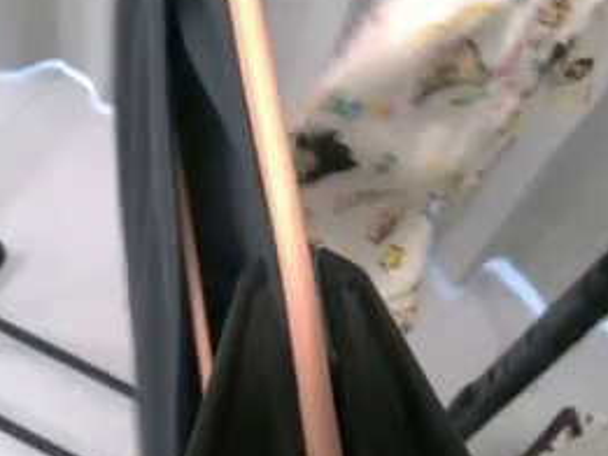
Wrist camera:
Of the spot at (x=43, y=354) and the spot at (x=462, y=77), the shallower in depth is the spot at (x=462, y=77).
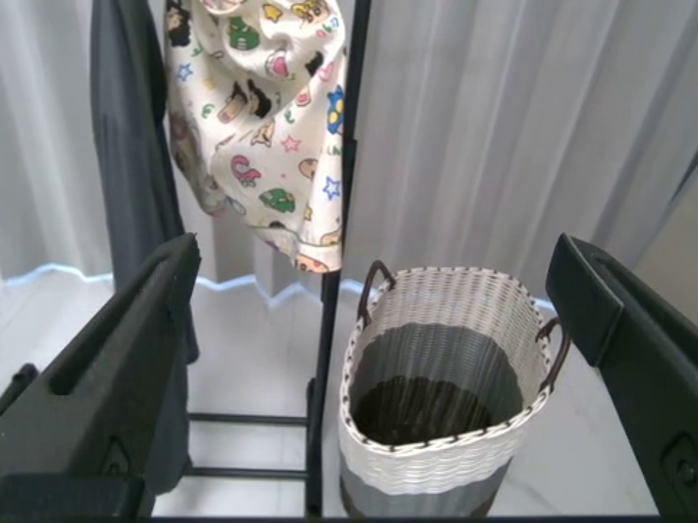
Of the spot at (x=281, y=439) and the spot at (x=596, y=151), the shallower in depth is the spot at (x=281, y=439).
